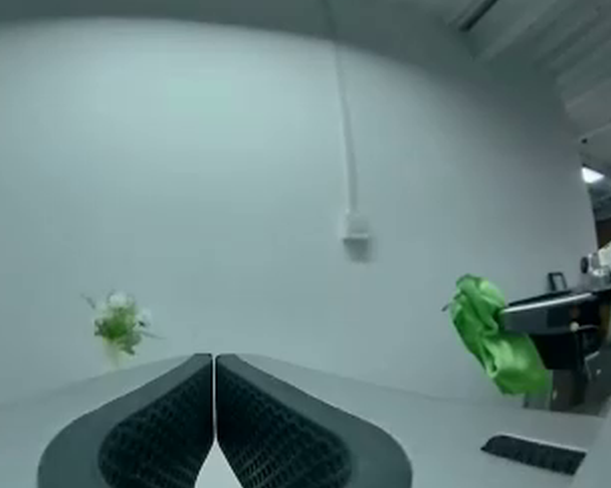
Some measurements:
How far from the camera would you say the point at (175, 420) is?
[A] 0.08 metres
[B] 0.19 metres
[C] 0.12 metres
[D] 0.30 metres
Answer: A
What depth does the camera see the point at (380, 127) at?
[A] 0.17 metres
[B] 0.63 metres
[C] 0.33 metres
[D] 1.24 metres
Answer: D
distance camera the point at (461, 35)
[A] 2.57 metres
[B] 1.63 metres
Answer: B
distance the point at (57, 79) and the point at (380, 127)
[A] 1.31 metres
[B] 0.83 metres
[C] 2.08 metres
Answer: A
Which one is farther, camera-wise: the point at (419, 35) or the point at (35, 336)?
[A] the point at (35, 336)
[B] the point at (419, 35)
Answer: B
